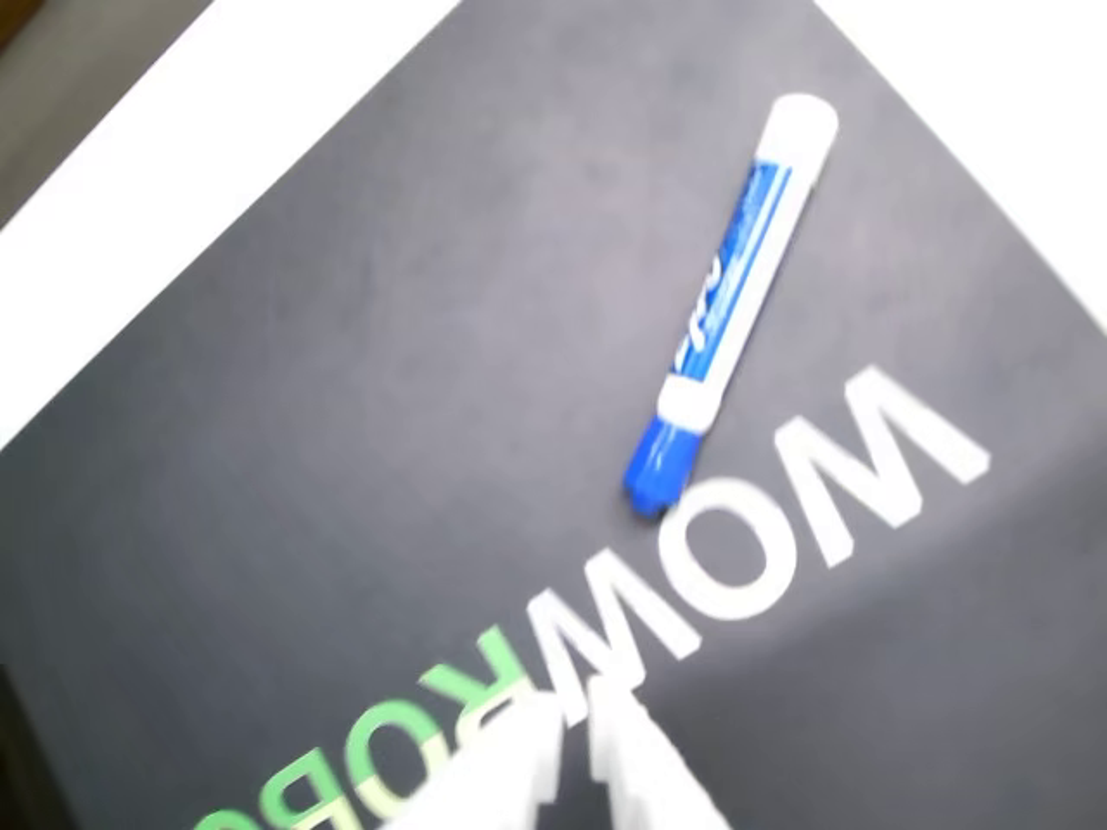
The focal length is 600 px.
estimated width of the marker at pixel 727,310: 1.6 cm
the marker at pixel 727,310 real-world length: 12.4 cm
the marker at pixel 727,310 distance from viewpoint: 16.5 cm
